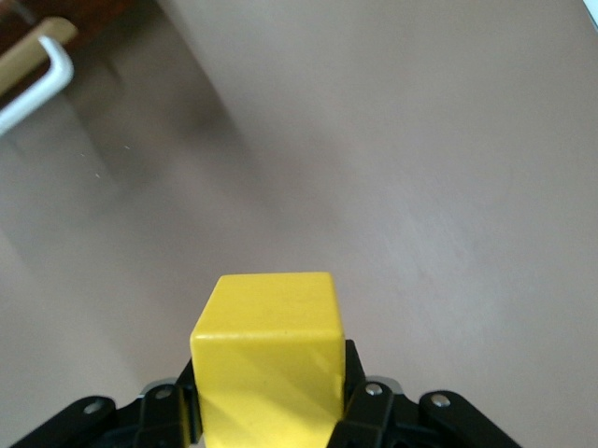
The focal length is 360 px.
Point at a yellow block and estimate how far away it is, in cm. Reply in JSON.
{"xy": [268, 338], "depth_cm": 11.6}
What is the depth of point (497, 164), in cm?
39.6
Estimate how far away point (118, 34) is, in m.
0.426
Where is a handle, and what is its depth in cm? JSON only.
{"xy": [59, 75], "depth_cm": 30.2}
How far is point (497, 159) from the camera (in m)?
0.395
